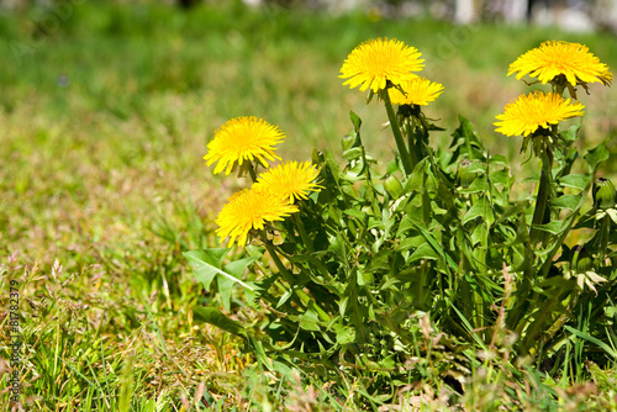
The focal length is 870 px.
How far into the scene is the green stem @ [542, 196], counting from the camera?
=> I'd say 0.351 m.
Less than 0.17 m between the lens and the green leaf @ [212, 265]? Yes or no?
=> no
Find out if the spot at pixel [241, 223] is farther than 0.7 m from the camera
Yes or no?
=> no
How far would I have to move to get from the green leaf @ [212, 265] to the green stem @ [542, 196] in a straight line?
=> About 0.149 m.
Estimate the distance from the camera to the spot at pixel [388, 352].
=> It's roughly 0.377 m from the lens.
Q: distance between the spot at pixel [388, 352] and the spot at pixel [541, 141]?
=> It's about 0.113 m.
